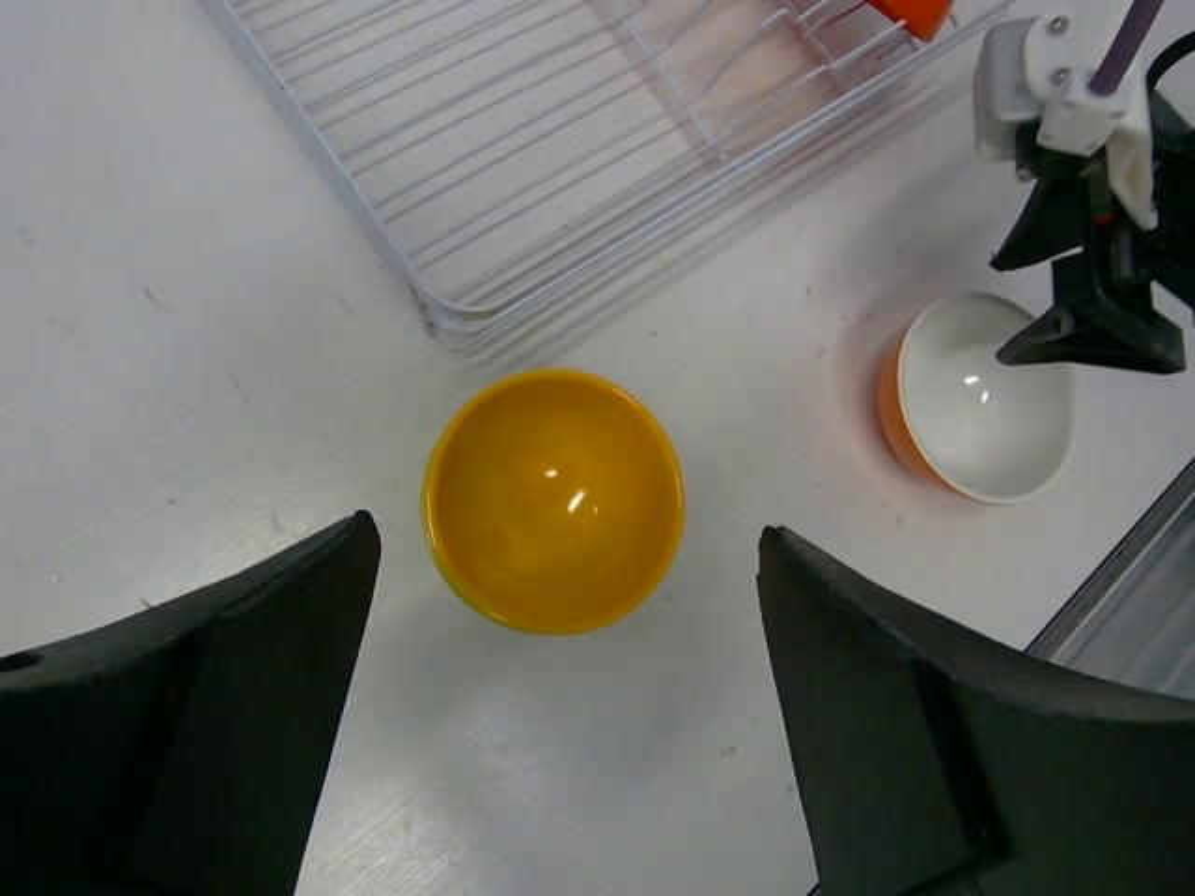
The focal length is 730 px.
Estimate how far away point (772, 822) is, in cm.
37.4
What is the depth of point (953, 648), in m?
0.083
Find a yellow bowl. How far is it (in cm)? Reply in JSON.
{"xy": [553, 493], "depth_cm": 34.3}
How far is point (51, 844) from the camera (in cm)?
6.5
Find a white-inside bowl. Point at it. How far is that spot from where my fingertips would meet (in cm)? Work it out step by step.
Where the fingertips would meet: pixel (565, 539), depth ≈ 14.9 cm
White-inside bowl: pixel (990, 424), depth ≈ 44.5 cm
Ahead = object depth - fingertip depth = 44.5 - 14.9 = 29.6 cm
Right of the fingertips ≈ 24.9 cm
Down from the fingertips ≈ -3.5 cm
Distance = √(ahead² + right² + down²) = √(29.6² + 24.9² + (-3.5)²) = 38.8 cm
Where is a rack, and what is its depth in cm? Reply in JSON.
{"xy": [512, 144], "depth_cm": 40.0}
